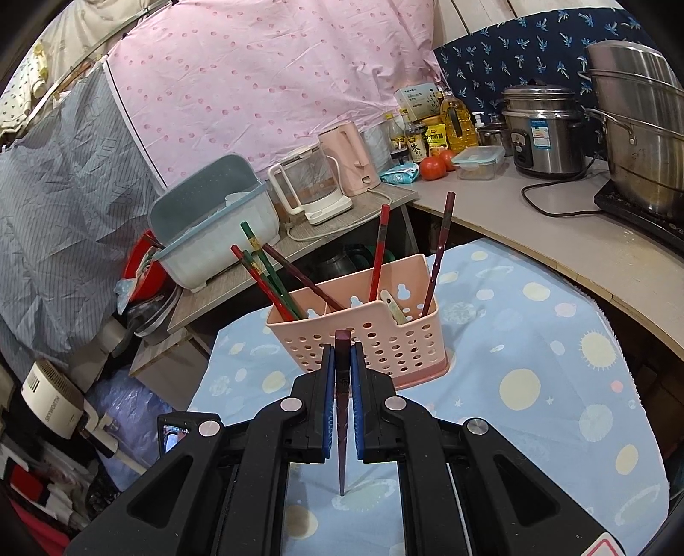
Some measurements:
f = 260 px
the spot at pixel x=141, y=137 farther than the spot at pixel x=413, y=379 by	32 centimeters
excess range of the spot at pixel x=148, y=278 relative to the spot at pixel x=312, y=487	49 centimeters
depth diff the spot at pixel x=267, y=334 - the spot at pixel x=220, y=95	-15 centimeters
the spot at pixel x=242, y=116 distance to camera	76 centimeters
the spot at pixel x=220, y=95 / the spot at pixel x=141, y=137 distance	34 centimeters
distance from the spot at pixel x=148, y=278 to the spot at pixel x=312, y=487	85 centimeters
